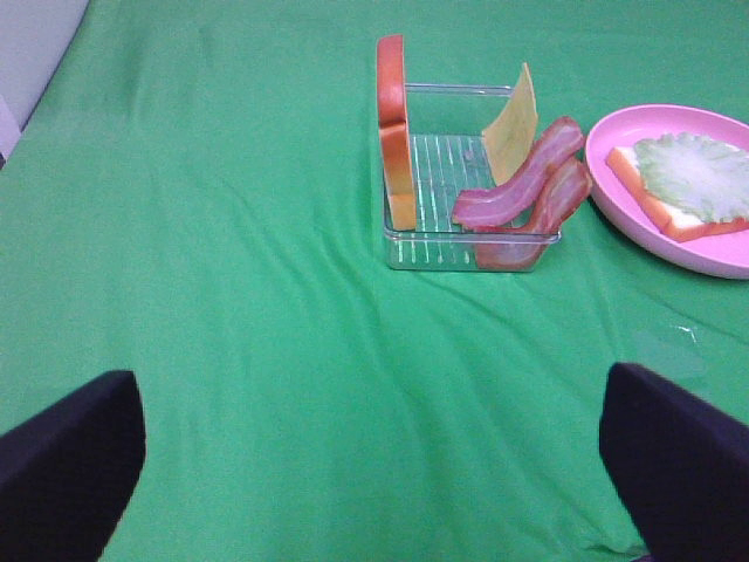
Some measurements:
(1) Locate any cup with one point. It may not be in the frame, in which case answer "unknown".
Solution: unknown
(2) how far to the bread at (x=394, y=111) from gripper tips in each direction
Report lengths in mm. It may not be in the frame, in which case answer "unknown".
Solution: right 21 mm; up 22 mm; forward 318 mm
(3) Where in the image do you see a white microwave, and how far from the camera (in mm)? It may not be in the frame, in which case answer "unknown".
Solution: unknown
